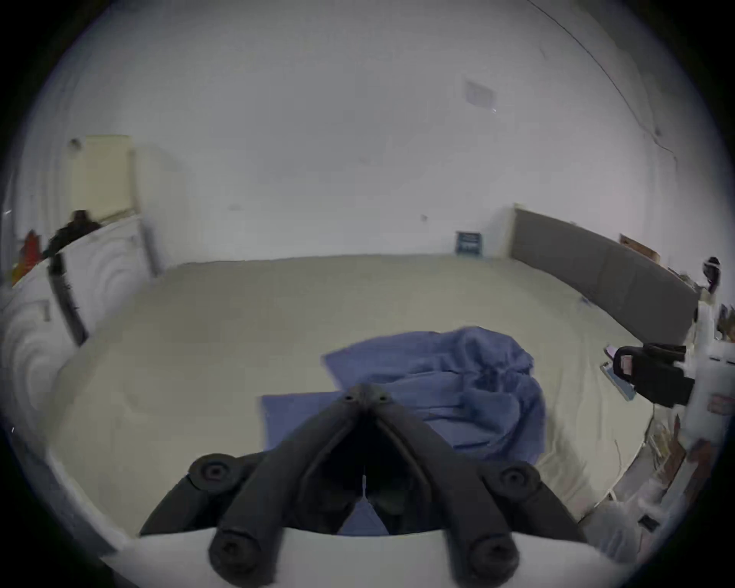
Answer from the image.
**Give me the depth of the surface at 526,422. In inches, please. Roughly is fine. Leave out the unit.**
11

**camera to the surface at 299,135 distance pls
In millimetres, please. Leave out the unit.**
775

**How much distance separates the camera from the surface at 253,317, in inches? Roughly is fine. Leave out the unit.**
23

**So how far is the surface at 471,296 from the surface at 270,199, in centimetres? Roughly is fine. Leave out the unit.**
96

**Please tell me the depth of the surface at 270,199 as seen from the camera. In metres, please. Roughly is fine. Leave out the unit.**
0.89

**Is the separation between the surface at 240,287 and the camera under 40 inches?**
Yes.

